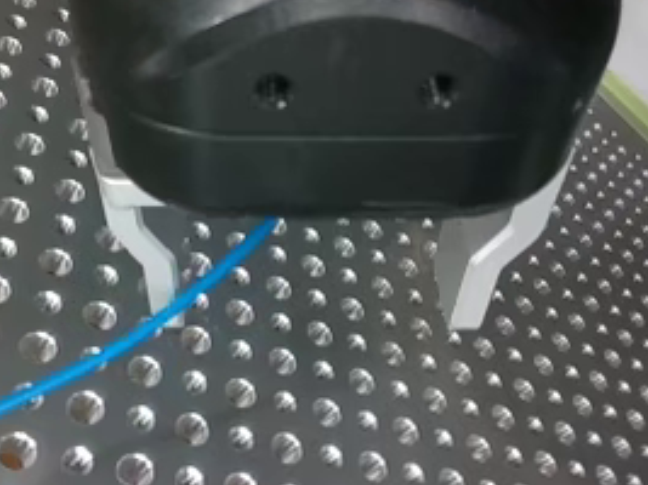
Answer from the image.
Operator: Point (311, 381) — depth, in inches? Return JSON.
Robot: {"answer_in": 8.8}
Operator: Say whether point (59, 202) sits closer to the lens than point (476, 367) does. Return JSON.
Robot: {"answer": true}
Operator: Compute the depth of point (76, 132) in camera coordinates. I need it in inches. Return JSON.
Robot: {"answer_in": 9.4}
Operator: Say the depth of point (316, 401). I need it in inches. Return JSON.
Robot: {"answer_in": 8.6}
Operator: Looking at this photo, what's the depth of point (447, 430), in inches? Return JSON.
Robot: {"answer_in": 9.5}
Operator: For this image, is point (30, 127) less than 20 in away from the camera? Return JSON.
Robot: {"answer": true}
